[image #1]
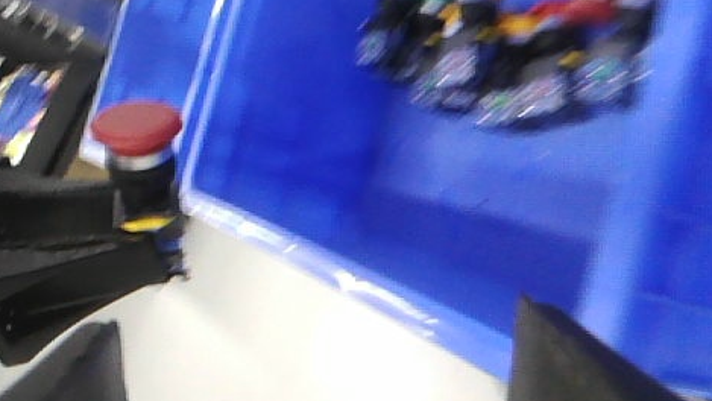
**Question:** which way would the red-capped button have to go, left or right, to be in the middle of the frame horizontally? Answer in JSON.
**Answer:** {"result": "right"}

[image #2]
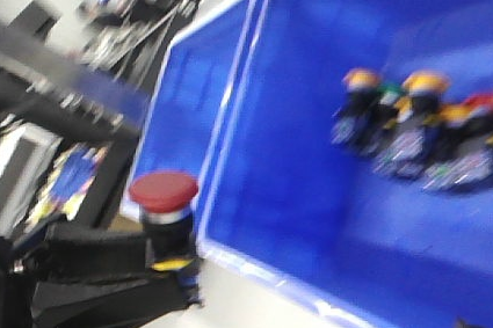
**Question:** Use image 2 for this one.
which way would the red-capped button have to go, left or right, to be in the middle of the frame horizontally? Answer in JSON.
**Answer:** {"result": "right"}

